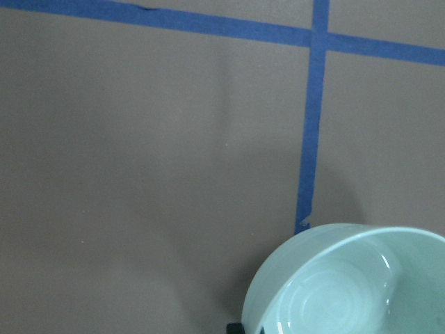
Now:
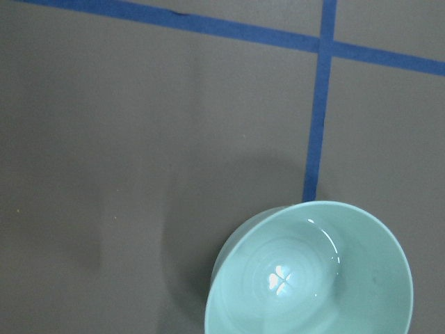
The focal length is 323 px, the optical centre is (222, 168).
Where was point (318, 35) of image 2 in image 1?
[310, 27]
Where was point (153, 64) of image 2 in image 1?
[119, 67]
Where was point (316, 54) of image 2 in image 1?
[307, 48]
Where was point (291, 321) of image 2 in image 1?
out of view
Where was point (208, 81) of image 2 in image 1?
[183, 84]
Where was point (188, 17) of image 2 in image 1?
[158, 11]
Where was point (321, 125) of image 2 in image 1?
[316, 130]
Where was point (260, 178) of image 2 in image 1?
[247, 192]
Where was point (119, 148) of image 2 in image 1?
[84, 164]
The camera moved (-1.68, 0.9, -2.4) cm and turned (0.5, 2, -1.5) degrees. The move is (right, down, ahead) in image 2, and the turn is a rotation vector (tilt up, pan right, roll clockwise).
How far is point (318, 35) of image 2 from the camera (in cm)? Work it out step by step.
In image 1: (310, 27)
Lens distortion: small
Corrected for the turn = (310, 27) rotated by (-0.5, -2, 1.5) degrees = (301, 34)
Shift in x = 301 - 318 = -17 px
Pixels from centre = 301 - 222 = 79 px
Depth = (focal length * move right - pixels from centre * move ahead) / shift = (323 * (-1.68) - 79 * (-2.4)) / (-17) = (-542.64 - (-189.6)) / (-17) = -353.04 / (-17) = 20.8 cm
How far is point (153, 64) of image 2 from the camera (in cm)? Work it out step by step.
In image 1: (119, 67)
Lens distortion: small
Corrected for the turn = (119, 67) rotated by (-0.5, -2, 1.5) degrees = (109, 66)
Shift in x = 109 - 153 = -44 px
Pixels from centre = 109 - 222 = -113 px
Depth = (focal length * move right - pixels from centre * move ahead) / shift = (323 * (-1.68) - (-113) * (-2.4)) / (-44) = (-542.64 - 271.2) / (-44) = -813.84 / (-44) = 18.5 cm
